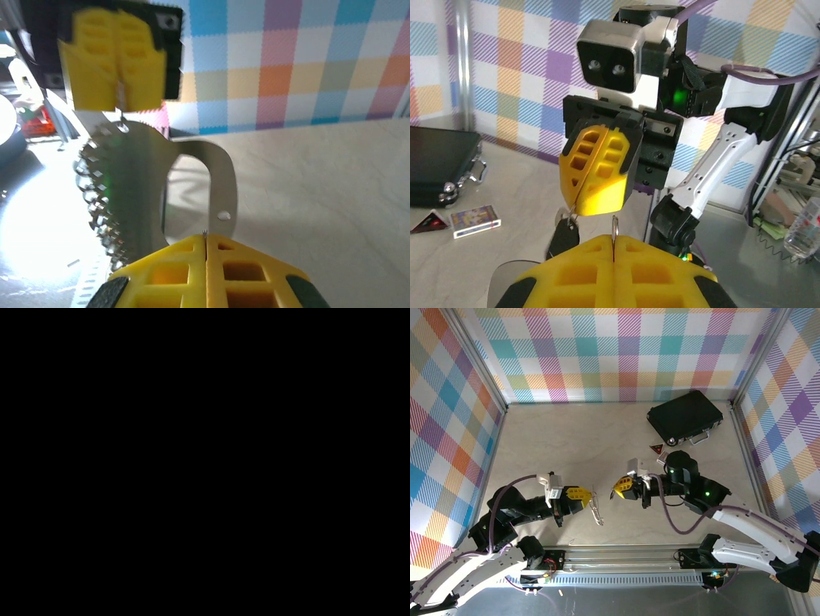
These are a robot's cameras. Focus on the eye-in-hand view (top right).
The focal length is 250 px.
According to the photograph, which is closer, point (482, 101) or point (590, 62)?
point (590, 62)

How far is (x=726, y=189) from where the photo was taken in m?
0.792

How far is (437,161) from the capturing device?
602 millimetres

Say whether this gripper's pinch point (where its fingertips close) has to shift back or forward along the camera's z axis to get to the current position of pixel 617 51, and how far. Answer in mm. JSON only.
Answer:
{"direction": "forward", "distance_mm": 64}

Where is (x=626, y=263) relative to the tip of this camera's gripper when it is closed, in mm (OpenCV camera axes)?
(3, -5, -22)

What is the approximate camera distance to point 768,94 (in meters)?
0.422

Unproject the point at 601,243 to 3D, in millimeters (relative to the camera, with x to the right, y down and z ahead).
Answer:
(-3, 29, 83)

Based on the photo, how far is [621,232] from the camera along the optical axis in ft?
2.001

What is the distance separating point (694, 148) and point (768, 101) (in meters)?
0.354

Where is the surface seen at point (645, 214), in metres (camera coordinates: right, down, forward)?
(0.096, 0.164, 0.698)

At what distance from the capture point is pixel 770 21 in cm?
61.6

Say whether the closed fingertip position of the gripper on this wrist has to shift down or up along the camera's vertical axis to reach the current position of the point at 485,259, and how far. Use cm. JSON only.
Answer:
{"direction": "down", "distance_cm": 16.1}

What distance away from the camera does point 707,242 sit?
64.1 cm

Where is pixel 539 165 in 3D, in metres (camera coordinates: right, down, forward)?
(-0.231, 0.033, 0.810)

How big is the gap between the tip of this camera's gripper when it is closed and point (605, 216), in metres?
0.573

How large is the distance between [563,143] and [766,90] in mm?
644

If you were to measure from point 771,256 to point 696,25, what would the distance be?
63.1 centimetres

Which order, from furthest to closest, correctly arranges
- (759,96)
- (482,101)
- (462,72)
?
(482,101) > (462,72) > (759,96)

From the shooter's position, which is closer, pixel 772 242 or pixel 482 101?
pixel 772 242

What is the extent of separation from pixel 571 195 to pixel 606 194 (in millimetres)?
22

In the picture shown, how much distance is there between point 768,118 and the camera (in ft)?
1.465

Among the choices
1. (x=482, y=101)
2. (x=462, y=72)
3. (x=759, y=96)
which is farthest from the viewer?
(x=482, y=101)

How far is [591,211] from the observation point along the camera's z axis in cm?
16.7

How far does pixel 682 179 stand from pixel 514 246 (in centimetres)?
54.6

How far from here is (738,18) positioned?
629 mm

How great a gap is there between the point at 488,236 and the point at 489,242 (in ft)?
0.056

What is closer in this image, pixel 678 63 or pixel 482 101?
pixel 678 63
